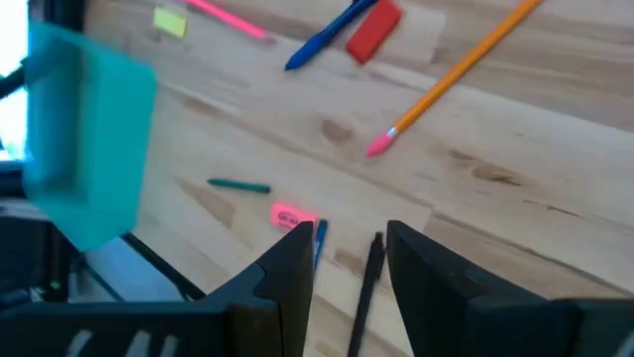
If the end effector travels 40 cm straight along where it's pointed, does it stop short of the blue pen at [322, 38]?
No
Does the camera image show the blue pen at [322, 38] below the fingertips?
No
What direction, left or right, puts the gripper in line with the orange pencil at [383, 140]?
Right
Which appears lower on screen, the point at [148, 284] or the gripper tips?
The point at [148, 284]
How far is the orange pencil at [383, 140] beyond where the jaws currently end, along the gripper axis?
Around 157 mm
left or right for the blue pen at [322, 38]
Left
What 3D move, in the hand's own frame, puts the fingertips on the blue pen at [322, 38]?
Left: 12 mm, then up: 73 mm, then forward: 201 mm
